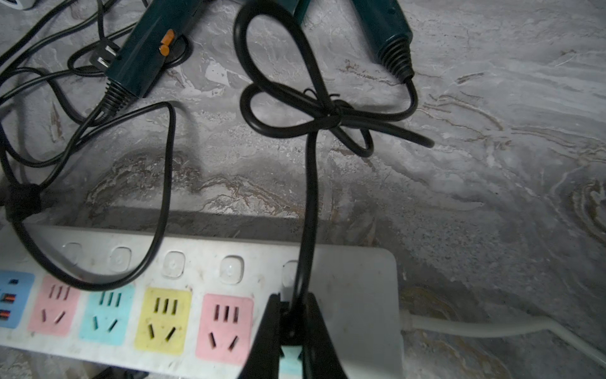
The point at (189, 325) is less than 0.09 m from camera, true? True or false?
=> False.
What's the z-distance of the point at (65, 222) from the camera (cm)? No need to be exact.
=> 20
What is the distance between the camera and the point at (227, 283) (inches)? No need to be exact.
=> 5
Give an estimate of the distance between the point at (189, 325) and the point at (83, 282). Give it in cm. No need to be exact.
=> 8
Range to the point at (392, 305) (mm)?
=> 122
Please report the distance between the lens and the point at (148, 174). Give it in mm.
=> 199
